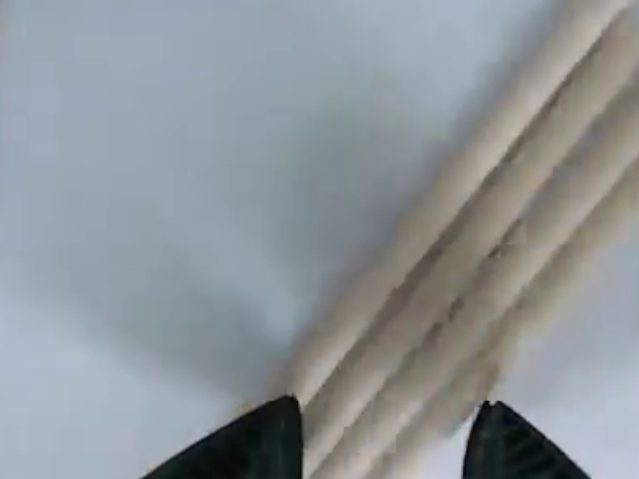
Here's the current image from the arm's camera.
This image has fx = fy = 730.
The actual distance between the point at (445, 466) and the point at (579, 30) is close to 3.1 inches.
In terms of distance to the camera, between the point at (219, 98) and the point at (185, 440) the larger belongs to the point at (185, 440).
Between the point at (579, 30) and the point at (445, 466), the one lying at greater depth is the point at (445, 466).
